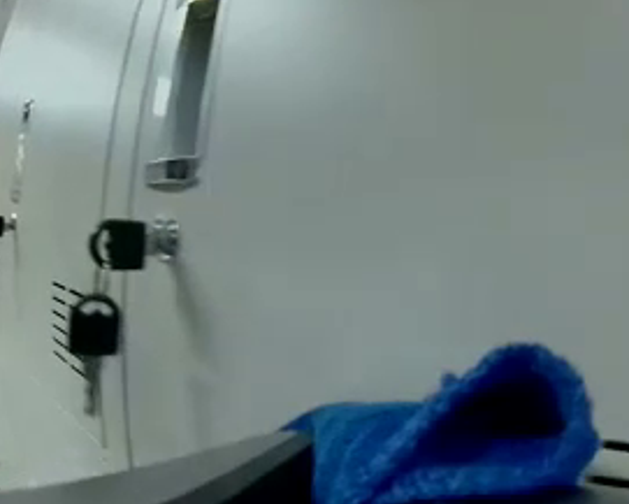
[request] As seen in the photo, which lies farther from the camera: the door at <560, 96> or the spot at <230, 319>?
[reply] The spot at <230, 319> is farther.
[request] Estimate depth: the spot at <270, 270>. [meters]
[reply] 0.123 m.
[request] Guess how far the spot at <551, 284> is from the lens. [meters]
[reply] I'd say 0.078 m.
